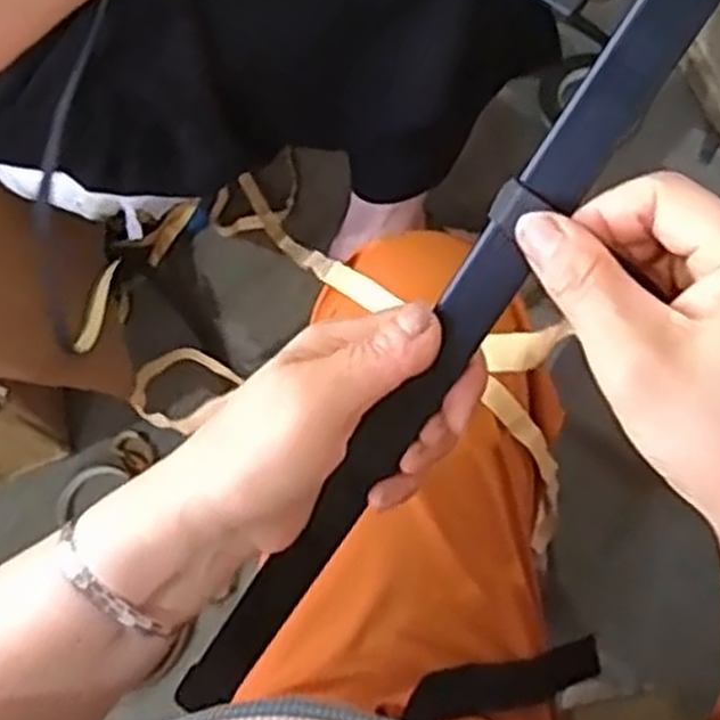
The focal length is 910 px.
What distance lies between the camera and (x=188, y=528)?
0.311 meters

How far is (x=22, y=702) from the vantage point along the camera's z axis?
1.131 ft

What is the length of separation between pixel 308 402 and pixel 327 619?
245mm

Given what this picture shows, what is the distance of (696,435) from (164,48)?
0.522 metres

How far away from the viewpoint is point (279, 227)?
1.044m

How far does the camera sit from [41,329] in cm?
78.8

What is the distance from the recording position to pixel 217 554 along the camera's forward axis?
1.074 ft

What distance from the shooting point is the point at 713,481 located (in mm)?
246

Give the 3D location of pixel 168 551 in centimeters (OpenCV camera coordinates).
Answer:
(-6.3, 6.3, 32.0)

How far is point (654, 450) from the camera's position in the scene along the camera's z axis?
0.250 metres

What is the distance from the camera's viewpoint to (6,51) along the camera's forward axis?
48.1 centimetres

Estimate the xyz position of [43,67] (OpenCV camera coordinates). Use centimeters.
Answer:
(-21.8, -20.5, 63.0)

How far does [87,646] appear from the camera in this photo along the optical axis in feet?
1.121

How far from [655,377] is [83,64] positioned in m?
0.511

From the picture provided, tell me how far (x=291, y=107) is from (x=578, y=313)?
1.610 feet

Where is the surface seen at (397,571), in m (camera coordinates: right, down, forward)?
(0.021, 0.110, 0.497)

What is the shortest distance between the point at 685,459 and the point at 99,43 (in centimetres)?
52.0

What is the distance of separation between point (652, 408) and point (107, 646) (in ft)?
0.703
